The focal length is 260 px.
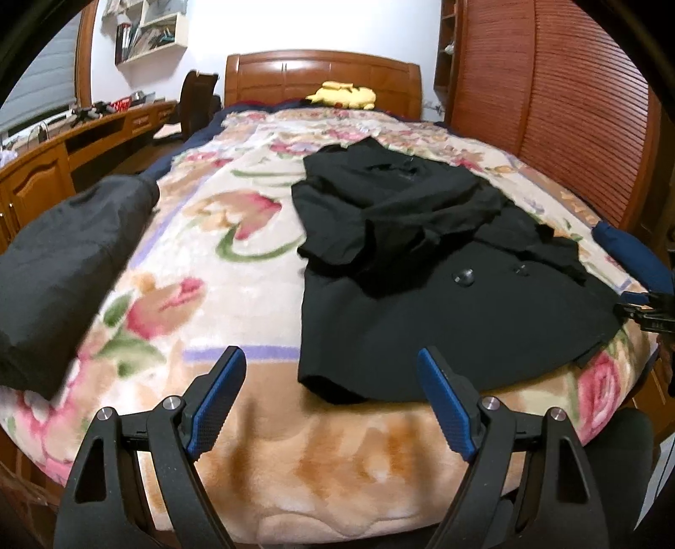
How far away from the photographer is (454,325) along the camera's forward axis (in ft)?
0.634

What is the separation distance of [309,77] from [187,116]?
943 millimetres

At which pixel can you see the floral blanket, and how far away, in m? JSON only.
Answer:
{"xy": [211, 270], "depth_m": 0.238}

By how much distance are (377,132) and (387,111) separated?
79.7cm

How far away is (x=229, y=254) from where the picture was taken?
10.32 inches

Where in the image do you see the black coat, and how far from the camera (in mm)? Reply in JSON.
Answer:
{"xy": [422, 275], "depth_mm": 242}

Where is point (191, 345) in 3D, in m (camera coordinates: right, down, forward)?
(-0.103, 0.043, 0.168)

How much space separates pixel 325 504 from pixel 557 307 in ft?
0.907

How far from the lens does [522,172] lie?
2.264ft

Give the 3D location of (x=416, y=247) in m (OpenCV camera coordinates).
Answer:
(0.070, -0.033, 0.216)

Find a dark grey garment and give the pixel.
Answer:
(59,262)

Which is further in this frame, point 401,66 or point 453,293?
point 401,66

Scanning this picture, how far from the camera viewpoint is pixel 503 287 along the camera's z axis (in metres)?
0.234

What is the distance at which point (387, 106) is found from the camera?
1.542m

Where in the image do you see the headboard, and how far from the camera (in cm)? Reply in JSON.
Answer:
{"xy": [323, 78], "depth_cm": 138.0}

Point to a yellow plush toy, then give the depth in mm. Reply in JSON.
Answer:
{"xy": [342, 95], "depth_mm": 1342}

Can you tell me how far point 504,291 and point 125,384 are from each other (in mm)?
343

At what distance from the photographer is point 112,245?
0.210 meters

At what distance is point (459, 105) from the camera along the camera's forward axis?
1.281 meters

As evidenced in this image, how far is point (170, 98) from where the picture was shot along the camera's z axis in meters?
1.301

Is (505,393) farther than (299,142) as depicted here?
No

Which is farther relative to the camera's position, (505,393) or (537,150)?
(537,150)
